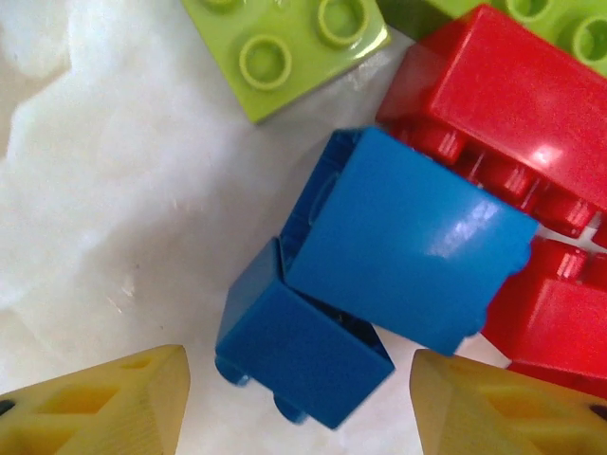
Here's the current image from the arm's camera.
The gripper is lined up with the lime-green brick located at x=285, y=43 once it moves 0.3 centimeters to the left and 7.3 centimeters up.
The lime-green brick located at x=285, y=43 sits 6.9 centimeters from the camera.
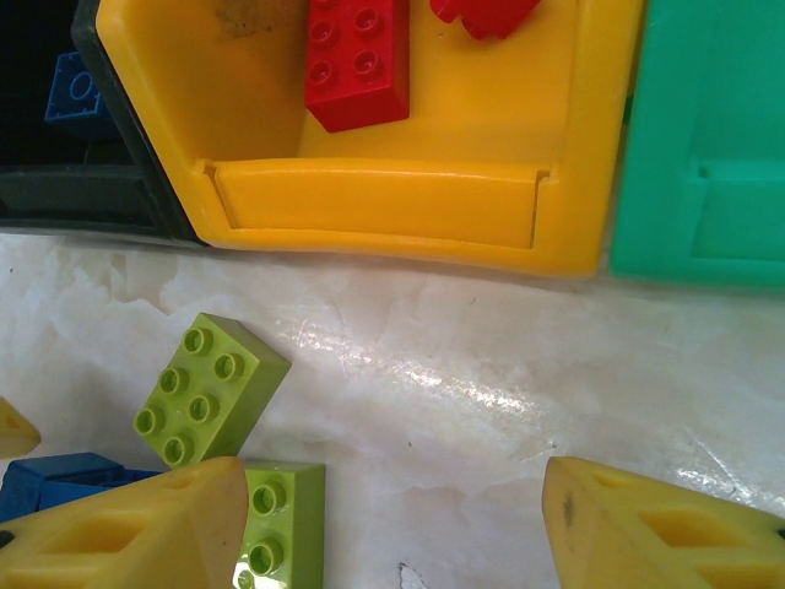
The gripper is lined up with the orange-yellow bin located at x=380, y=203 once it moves 0.4 centimeters to the left and 4.0 centimeters up.
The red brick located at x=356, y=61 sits 15.6 centimeters from the camera.
